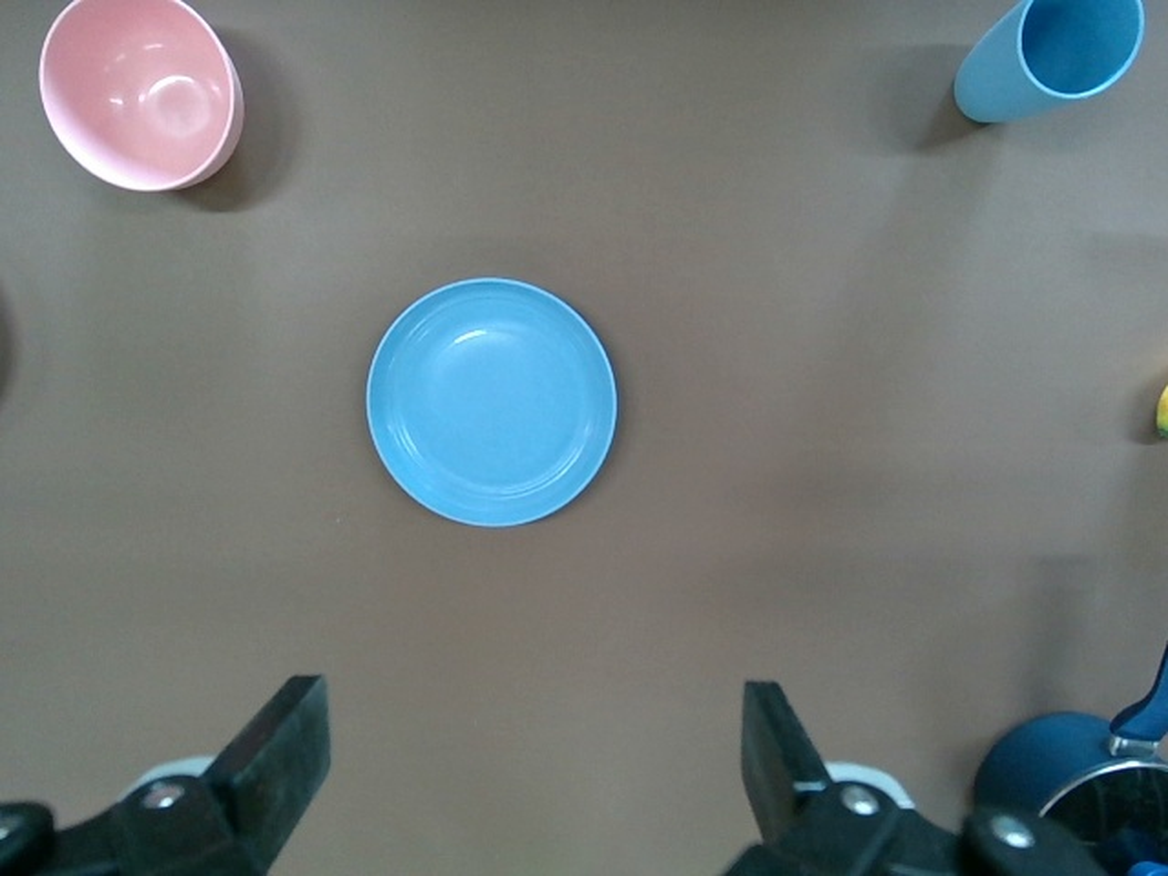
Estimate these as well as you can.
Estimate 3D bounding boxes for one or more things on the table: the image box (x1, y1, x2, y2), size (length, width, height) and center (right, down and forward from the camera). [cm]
1. blue plate: [367, 277, 617, 527], [19.5, 19.5, 1.7], [-7.4, -2.7, 57.7] cm

